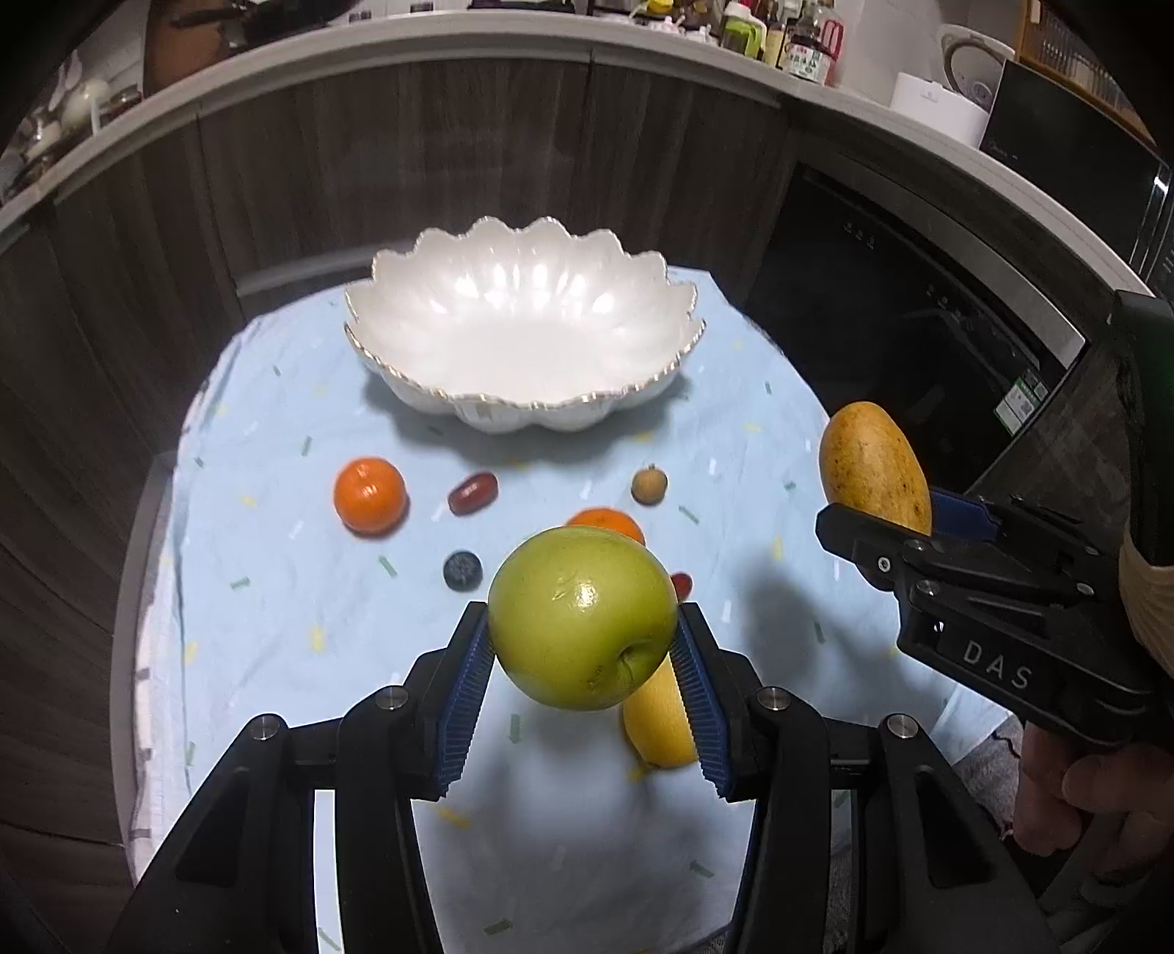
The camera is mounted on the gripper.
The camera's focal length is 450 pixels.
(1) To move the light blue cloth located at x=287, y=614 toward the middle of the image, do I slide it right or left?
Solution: right
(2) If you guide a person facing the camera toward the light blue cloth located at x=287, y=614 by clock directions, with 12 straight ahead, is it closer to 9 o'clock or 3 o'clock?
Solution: 3 o'clock
